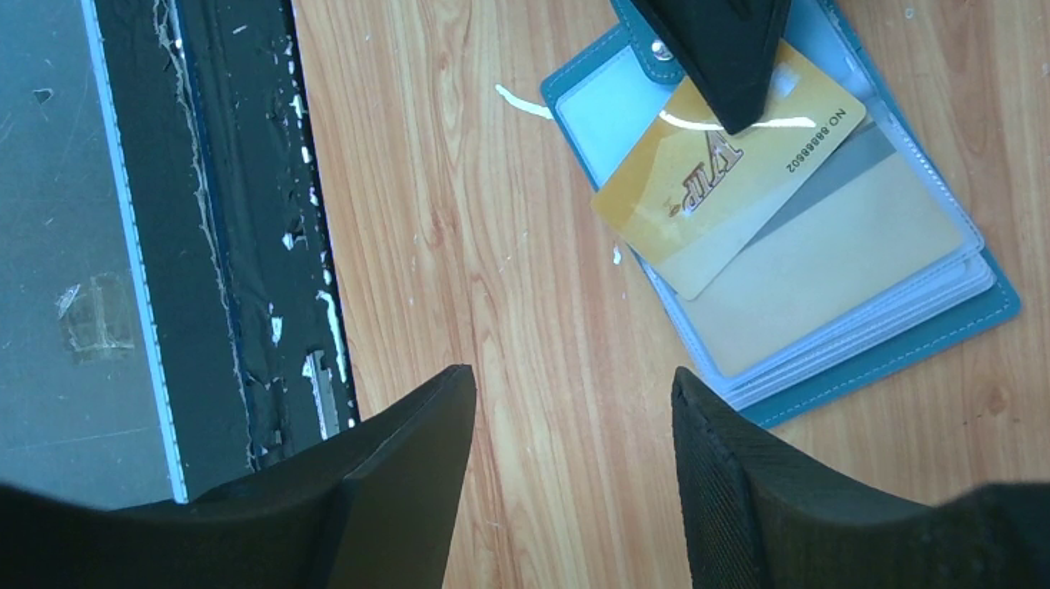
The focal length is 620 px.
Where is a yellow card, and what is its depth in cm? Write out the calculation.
Position in the image: (704, 182)
Edge pixels: (634, 248), (808, 62)
Size in pixels = √((808 - 634)² + (248 - 62)²) = 255 px
Physical size ≈ 8.5 cm
Depth = focal length · physical size / size in pixels = 620 · 8.5 / 255 = 20.7 cm
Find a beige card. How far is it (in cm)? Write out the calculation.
Position in the image: (876, 232)
Edge pixels: (697, 332), (922, 182)
Size in pixels = √((922 - 697)² + (332 - 182)²) = 270 px
Physical size ≈ 8.5 cm
Depth = focal length · physical size / size in pixels = 620 · 8.5 / 270 = 19.5 cm
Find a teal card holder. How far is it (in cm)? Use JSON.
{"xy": [624, 52], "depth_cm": 22.7}
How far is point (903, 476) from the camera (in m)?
0.22
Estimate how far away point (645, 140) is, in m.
0.22
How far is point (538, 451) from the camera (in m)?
0.26
